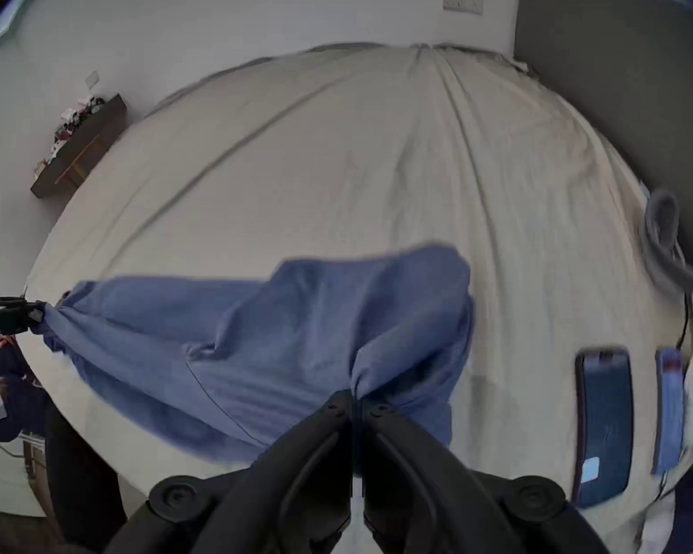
What's the camera's distance to the spot at <390, 124> in metres? Reply in plain English. 0.377 m, roughly.
What's the distance from my viewpoint to the spot at <565, 296> in metres? Reply in plain English. It's about 0.195 m away.
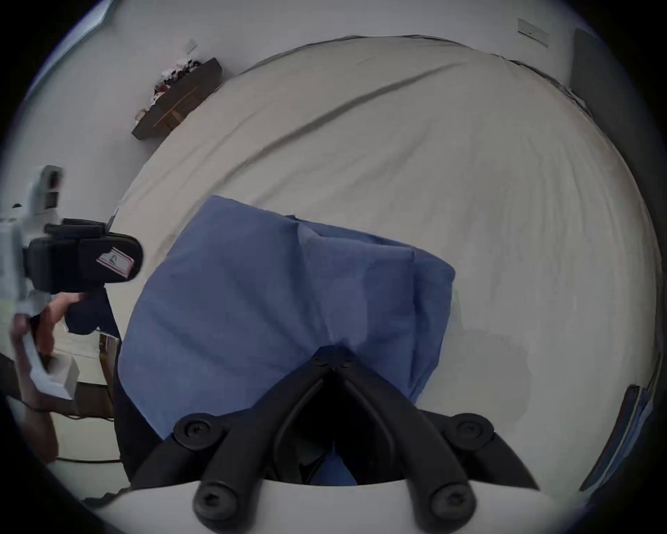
What's the camera's distance to the spot at <284, 253> in metres? Reply in plain English. 0.130 m, roughly.
What's the distance from my viewpoint to the spot at <493, 360> in metres? Reply in plain English. It's about 0.090 m away.
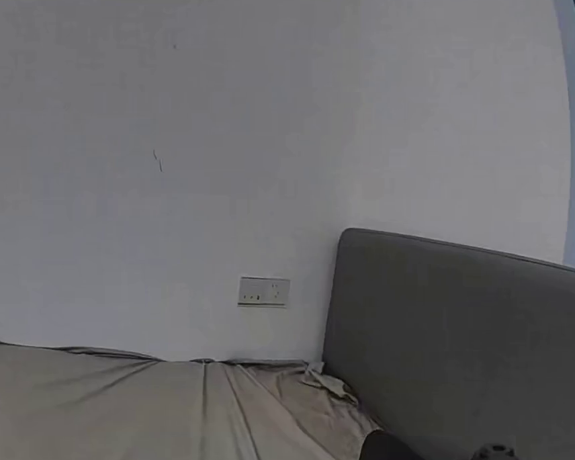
What's the camera's distance to the spot at <219, 84> in metres? Reply in plain English. 1.187 m, roughly.
What's the distance from my viewpoint to the spot at <434, 358> in metres? Reply in plain English. It's about 0.823 m away.
